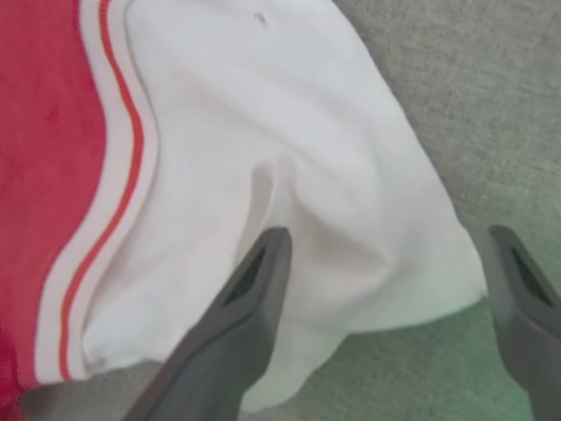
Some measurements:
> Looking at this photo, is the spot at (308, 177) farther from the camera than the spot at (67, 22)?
no
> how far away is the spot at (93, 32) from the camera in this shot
13.4 centimetres
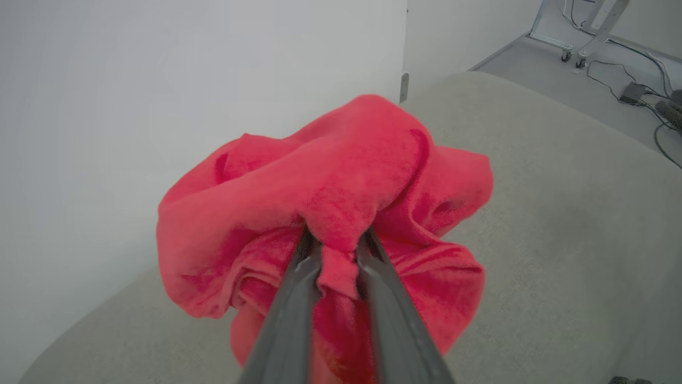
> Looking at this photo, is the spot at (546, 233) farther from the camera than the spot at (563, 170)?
no
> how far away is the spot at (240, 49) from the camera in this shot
41.2 centimetres
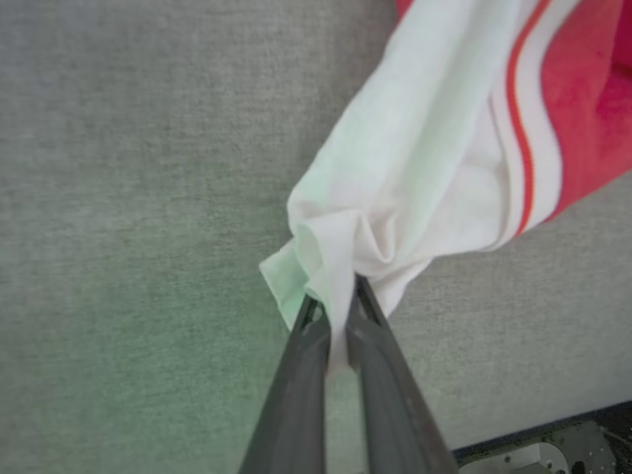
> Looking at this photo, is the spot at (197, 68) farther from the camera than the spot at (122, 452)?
no
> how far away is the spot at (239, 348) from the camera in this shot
12.0 centimetres
